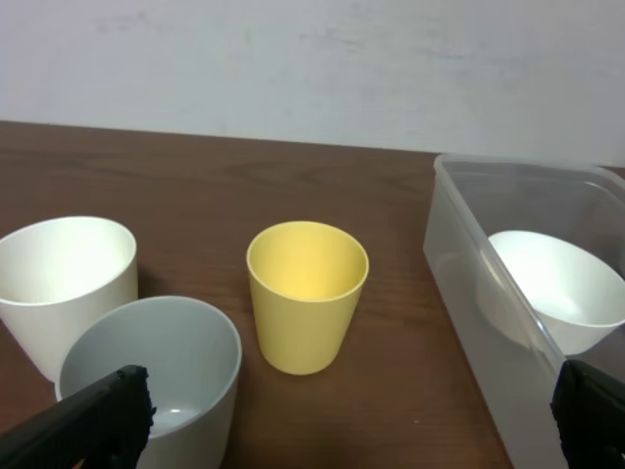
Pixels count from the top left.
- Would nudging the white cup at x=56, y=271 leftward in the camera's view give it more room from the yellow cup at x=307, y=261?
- Yes.
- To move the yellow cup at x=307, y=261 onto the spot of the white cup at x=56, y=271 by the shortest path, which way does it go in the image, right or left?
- Left.
